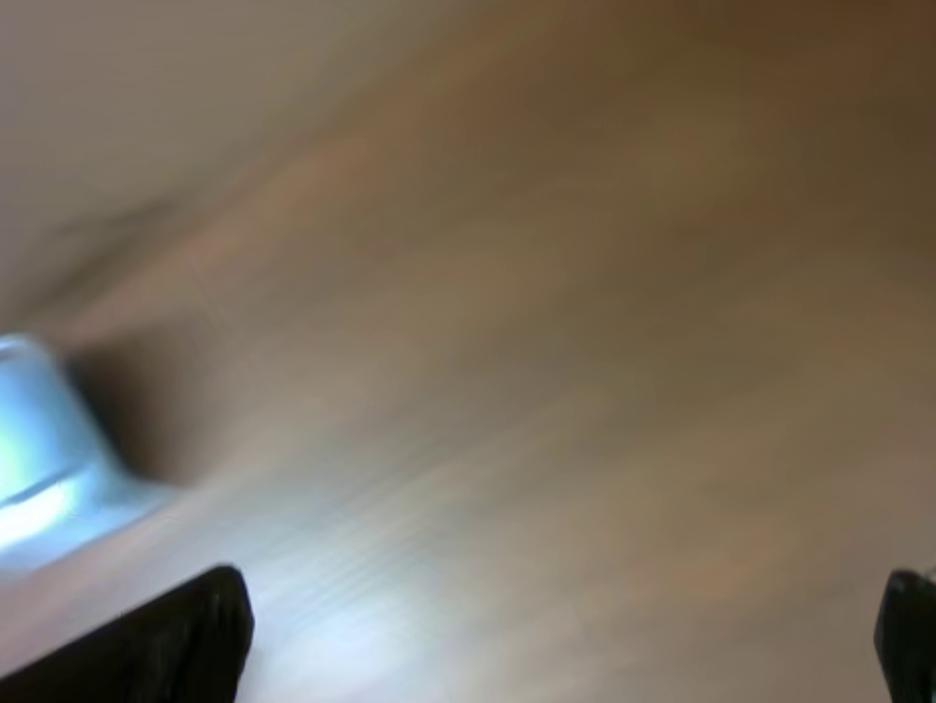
Tell me whether the jaws would still fall short of the scanner at (9, 473) once pushed 34 cm along their axis.
Answer:
no
left shift needed to align gripper with the scanner at (9, 473)?
Answer:
yes
